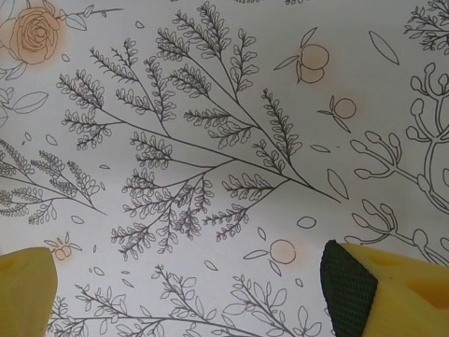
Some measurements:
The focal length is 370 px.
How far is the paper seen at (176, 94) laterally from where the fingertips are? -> Maybe 4mm left.
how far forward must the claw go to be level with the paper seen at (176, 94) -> 64mm more.
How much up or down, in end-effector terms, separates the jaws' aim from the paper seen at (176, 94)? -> Jog 21mm up.
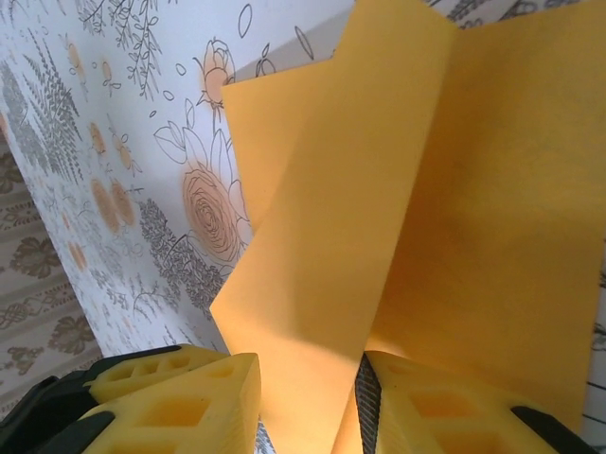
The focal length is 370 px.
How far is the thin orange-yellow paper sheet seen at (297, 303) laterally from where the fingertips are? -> Maybe 3mm left.
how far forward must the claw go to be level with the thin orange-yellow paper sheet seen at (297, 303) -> 10mm more.
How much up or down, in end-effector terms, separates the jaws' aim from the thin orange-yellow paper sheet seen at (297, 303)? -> Jog 13mm up.
